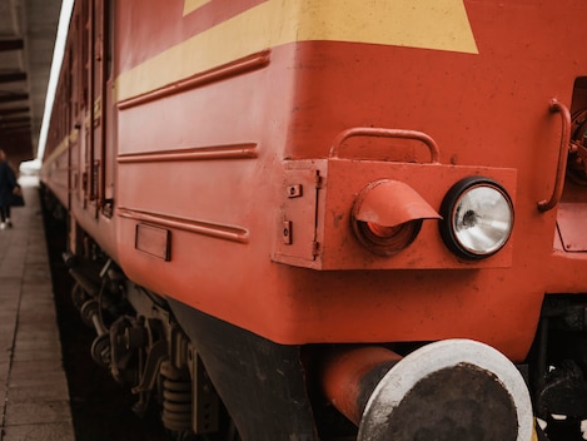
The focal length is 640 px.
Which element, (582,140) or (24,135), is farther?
(24,135)

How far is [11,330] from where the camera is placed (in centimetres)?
559

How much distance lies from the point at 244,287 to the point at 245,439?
0.55 meters

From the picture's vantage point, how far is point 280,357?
5.62 feet

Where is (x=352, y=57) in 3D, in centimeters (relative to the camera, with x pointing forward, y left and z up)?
(160, -15, 41)

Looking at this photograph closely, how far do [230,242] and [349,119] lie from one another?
20.1 inches

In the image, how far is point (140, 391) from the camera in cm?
327

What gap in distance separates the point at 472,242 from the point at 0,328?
16.8 ft

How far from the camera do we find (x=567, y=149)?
175 cm

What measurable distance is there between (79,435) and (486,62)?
331 cm

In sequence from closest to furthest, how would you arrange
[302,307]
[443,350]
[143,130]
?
[443,350], [302,307], [143,130]

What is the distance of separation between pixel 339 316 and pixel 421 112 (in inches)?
22.7

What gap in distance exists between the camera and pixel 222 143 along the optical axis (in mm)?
1910

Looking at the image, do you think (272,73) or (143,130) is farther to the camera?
(143,130)

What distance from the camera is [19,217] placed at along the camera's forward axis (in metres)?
18.6

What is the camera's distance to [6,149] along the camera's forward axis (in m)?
57.6

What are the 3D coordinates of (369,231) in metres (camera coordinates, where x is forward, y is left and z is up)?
(1.48, -0.18, -0.02)

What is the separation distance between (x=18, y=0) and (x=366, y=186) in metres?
13.1

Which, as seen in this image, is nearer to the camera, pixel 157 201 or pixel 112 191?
pixel 157 201

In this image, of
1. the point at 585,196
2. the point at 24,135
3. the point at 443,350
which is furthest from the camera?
the point at 24,135

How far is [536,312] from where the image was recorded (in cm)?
186

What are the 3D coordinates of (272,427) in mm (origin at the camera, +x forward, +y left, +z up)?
(1842, 61, -597)

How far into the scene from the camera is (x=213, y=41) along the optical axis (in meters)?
1.94
